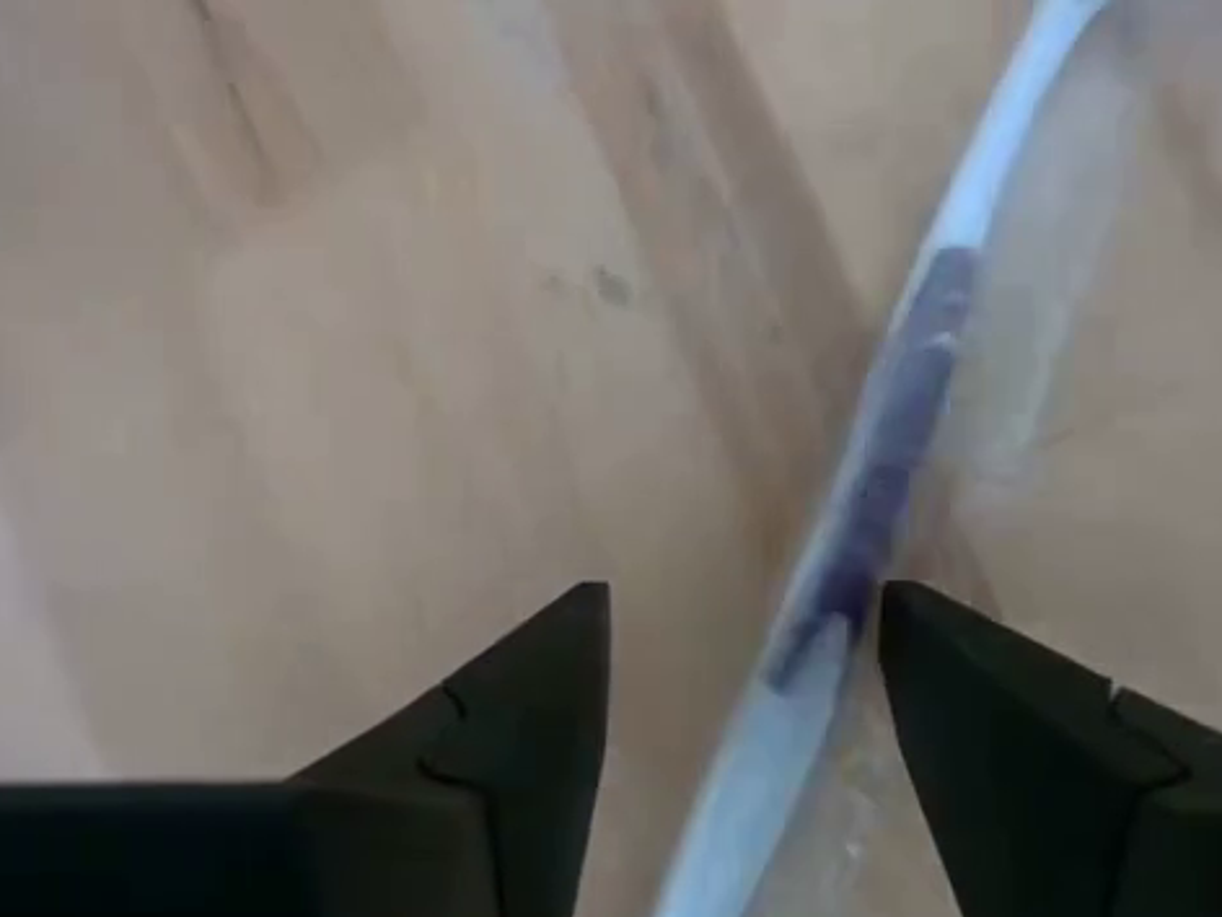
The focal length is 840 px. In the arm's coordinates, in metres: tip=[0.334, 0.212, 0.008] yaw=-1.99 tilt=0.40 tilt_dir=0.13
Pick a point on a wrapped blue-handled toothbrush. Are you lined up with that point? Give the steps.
Wrapped blue-handled toothbrush: pixel (884, 493)
Where the gripper would land: (753, 599)
Offset right in the image ≈ 0.018 m
Offset up in the image ≈ 0.016 m
Image right, in the arm's axes = (cos(yaw), sin(yaw)) = (cos(-1.99), sin(-1.99)) = (-0.407, -0.913)
Image up, in the arm's axes = (-sin(yaw), cos(yaw)) = (0.913, -0.407)
Move = offset right × image right + offset up × image up = 0.018 × (-0.407, -0.913) + 0.016 × (0.913, -0.407) = (0.007, -0.023) m
Goal = tip + move = (0.334, 0.212) + (0.007, -0.023) = (0.341, 0.189) m
Distance to move = √(0.007² + (-0.023)²) = 0.024 m
Lined up (within 0.02 m)? 0.024 ≥ 0.02, so no
